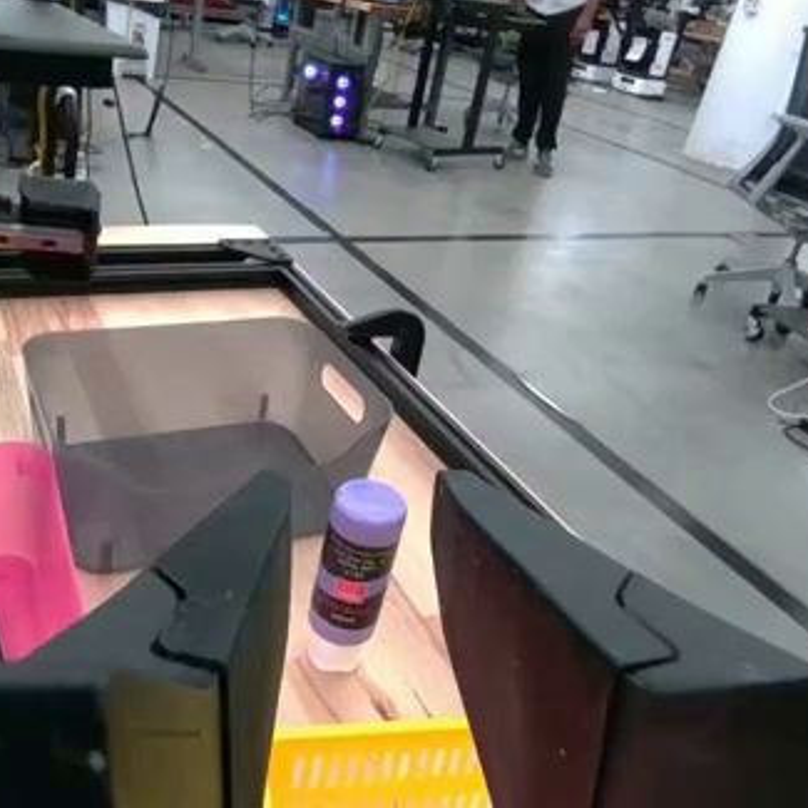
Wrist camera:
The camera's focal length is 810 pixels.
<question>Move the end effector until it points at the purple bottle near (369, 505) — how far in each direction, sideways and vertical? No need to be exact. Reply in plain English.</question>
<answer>Jog 1 inch right and 5 inches down.</answer>
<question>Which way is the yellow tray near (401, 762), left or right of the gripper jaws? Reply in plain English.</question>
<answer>Pretty sure it's right.</answer>
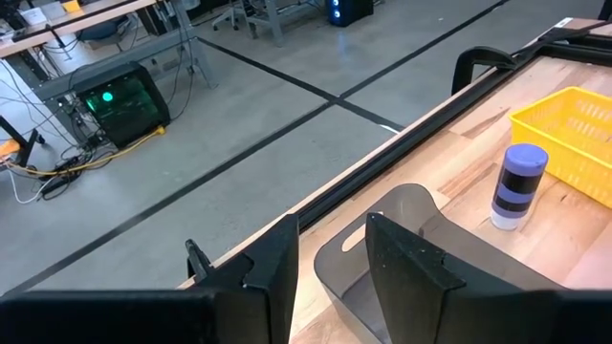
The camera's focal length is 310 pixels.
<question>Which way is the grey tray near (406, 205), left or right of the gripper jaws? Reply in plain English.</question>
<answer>Pretty sure it's right.</answer>
